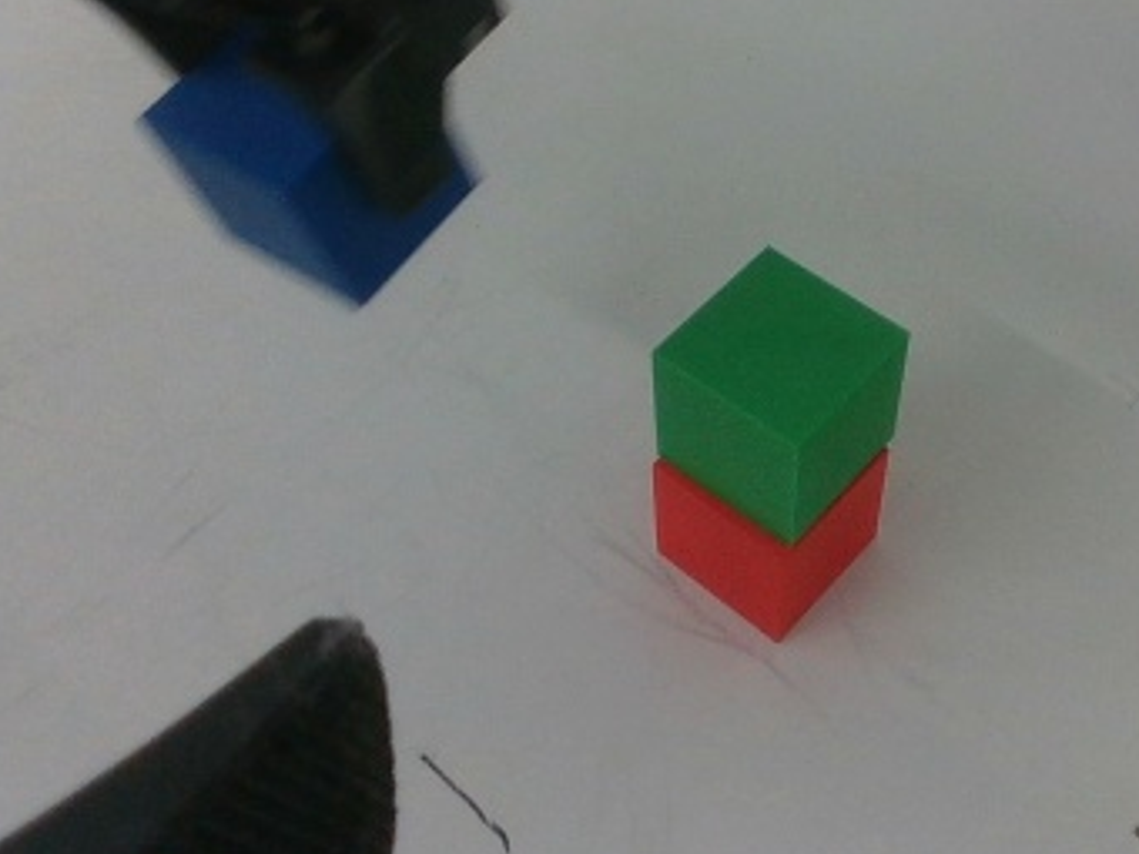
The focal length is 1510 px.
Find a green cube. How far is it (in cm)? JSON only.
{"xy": [785, 360], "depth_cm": 40.0}
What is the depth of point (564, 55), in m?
0.622
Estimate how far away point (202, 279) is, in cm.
55.1
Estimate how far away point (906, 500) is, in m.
0.504
